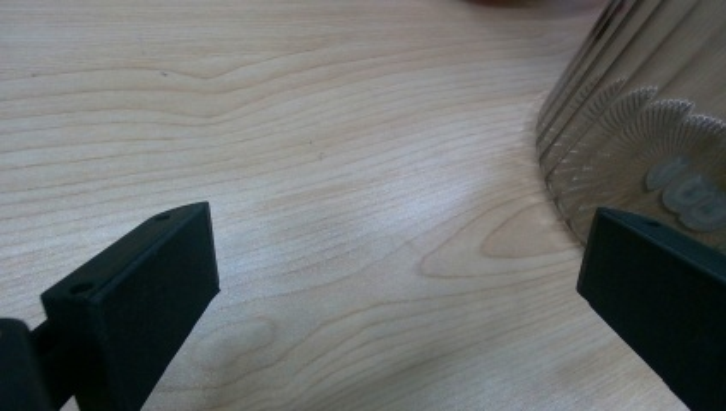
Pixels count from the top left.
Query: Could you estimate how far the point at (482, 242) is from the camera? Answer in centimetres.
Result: 14.9 centimetres.
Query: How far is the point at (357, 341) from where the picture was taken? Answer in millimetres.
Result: 119 millimetres.
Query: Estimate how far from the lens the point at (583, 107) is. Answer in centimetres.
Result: 15.0 centimetres.
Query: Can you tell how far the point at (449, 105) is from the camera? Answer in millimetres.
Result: 192 millimetres.
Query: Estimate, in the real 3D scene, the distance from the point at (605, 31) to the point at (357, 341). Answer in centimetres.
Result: 14.9 centimetres.
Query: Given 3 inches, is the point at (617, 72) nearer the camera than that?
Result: No.
